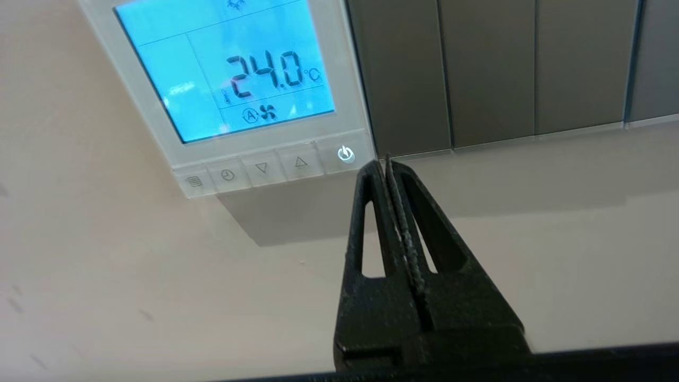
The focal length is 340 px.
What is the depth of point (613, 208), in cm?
14.9
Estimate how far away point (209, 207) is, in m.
0.170
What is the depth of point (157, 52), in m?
0.116
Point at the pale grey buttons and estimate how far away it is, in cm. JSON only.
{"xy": [300, 164], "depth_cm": 13.2}
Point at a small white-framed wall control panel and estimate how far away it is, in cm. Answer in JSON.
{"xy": [347, 80], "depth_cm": 11.6}
